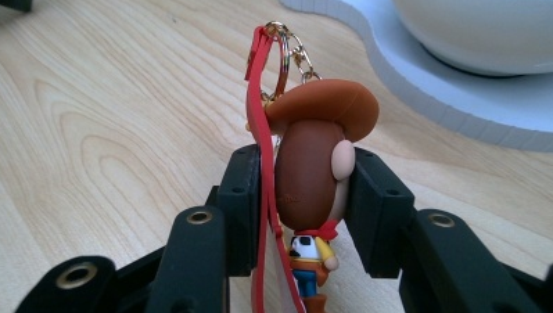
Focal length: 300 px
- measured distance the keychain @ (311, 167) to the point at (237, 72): 14 centimeters
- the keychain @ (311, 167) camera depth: 9 centimeters
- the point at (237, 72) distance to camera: 20 centimeters
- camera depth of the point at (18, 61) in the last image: 23 centimeters
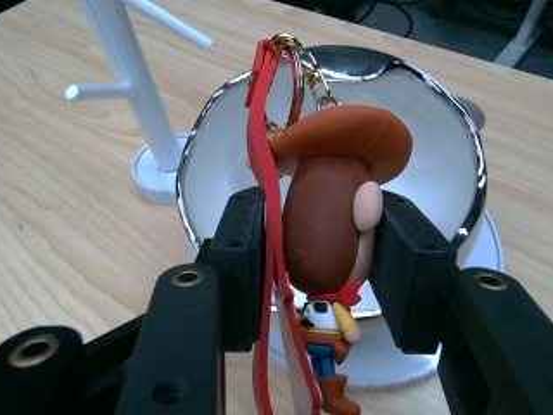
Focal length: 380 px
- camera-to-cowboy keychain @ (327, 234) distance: 9 centimeters
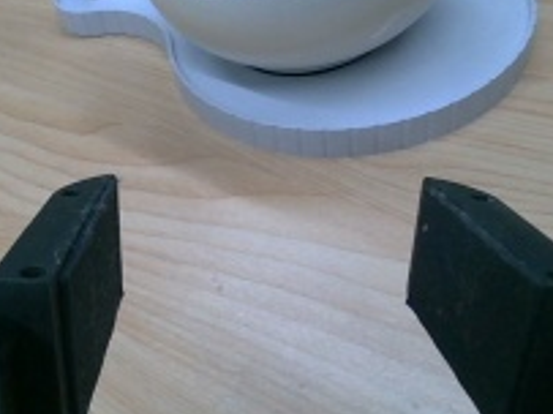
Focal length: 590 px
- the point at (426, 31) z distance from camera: 27 centimeters
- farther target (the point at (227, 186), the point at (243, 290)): The point at (227, 186)
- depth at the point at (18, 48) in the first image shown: 24 centimeters
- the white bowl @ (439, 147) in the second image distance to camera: 17 centimeters
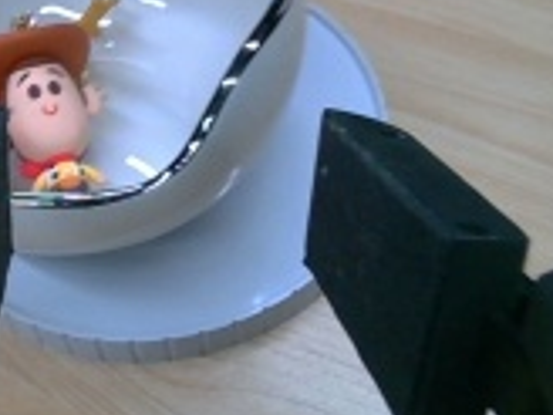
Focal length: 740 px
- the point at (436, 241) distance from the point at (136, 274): 16 centimeters
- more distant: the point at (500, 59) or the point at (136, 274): The point at (500, 59)
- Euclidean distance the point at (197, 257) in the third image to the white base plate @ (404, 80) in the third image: 11 centimeters
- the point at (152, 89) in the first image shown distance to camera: 20 centimeters
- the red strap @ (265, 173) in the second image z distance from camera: 9 centimeters
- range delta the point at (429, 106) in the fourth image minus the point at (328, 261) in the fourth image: 18 centimeters
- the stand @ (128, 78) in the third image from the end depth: 21 centimeters
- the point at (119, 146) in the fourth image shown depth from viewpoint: 24 centimeters
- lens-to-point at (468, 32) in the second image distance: 143 centimeters
